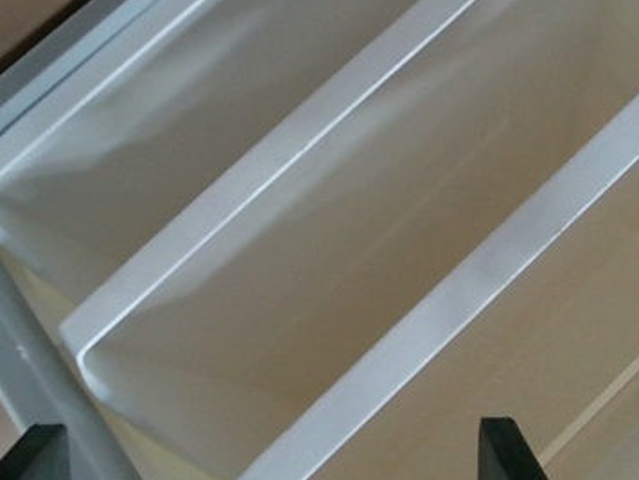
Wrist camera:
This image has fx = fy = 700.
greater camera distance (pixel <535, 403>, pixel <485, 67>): pixel <535, 403>
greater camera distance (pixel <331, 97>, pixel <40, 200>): pixel <40, 200>
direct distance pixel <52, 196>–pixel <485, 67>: 16.0 centimeters
